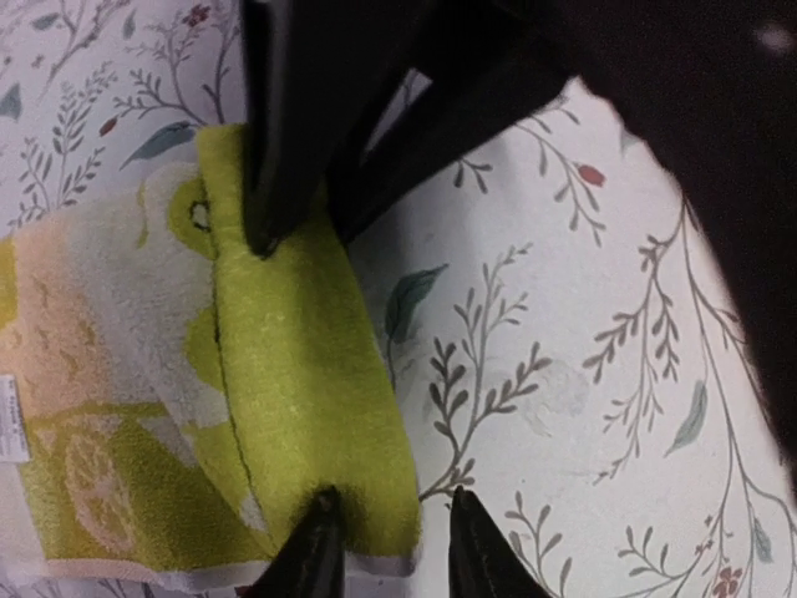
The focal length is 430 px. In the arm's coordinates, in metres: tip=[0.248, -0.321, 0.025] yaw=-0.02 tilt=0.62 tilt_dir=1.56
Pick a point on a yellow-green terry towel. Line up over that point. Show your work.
Yellow-green terry towel: pixel (192, 383)
Where the gripper would land: (396, 508)
Gap right in the image ≈ -0.052 m
Gap up in the image ≈ 0.029 m
Image right, in the arm's axes = (cos(yaw), sin(yaw)) = (cos(-0.02), sin(-0.02)) = (1.000, -0.020)
Image up, in the arm's axes = (-sin(yaw), cos(yaw)) = (0.020, 1.000)
Move = gap right × image right + gap up × image up = -0.052 × (1.000, -0.020) + 0.029 × (0.020, 1.000) = (-0.051, 0.030) m
Goal = tip + move = (0.248, -0.321) + (-0.051, 0.030) = (0.197, -0.291) m
Distance to move = √((-0.051)² + 0.030²) = 0.059 m
Lined up to begin with (within 0.02 m)? 0.059 ≥ 0.02, so no
